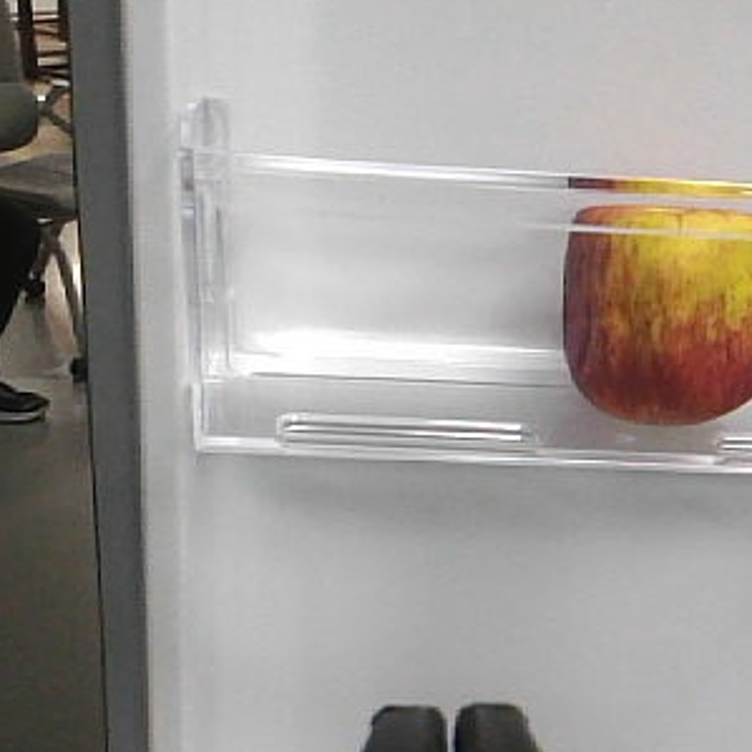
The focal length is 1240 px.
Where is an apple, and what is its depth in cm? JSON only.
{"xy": [675, 298], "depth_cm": 34.5}
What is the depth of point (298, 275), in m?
0.378
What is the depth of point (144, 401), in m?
0.367
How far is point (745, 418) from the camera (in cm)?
39.0
